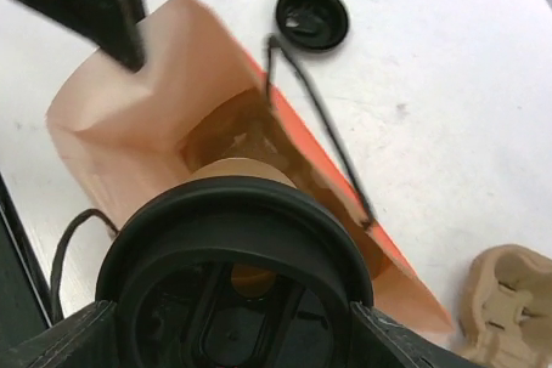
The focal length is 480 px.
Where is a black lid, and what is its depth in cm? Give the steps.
Position in the image: (311, 17)
Endpoints: (275, 18), (348, 18)
Size in pixels = 348 − 275 = 73 px
Real size ≈ 8.7 cm
Distance = focal length × real size / size in pixels = 480 × 8.7 / 73 = 57.2 cm
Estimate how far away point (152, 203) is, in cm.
13.9
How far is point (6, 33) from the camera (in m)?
0.54
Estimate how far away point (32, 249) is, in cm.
48.7
